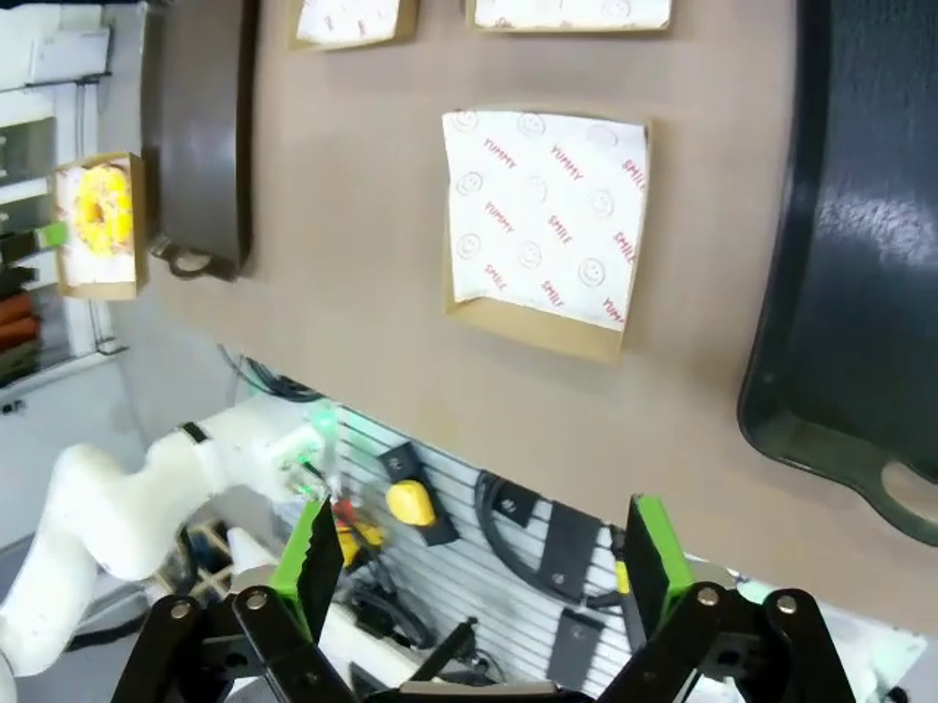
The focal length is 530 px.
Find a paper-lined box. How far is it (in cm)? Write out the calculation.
Pixel: (545, 205)
Edge pixels: (526, 341), (549, 112)
Size in pixels = sqrt((549 - 526)**2 + (341 - 112)**2) = 230 px
Actual size ~ 14.5 cm
Depth = focal length * actual size / size in pixels = 530 * 14.5 / 230 = 33.4 cm
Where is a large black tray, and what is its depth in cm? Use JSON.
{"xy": [839, 403], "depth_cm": 25.2}
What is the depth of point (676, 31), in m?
0.247
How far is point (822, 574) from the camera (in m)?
0.287
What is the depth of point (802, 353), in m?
0.259
